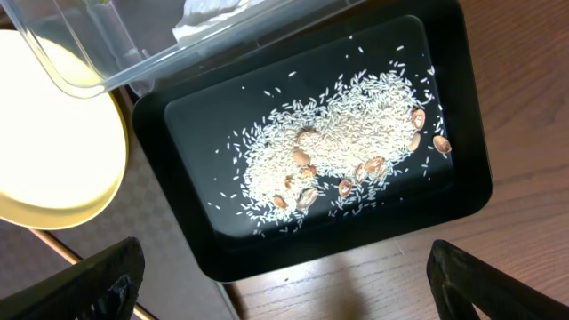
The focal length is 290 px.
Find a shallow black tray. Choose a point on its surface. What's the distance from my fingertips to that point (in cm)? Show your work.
Where the fingertips would meet: pixel (281, 264), depth ≈ 9.5 cm
Shallow black tray: pixel (188, 115), depth ≈ 27.4 cm
Forward = object depth − fingertip depth = 27.4 − 9.5 = 17.9 cm
Right of the fingertips ≈ -8.8 cm
Down from the fingertips ≈ -7.6 cm
Distance = √(forward² + right² + down²) = √(17.9² + (-8.8)² + (-7.6)²) = 21.3 cm
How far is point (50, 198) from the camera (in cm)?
30.0
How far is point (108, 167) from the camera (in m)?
0.29
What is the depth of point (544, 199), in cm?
28.8
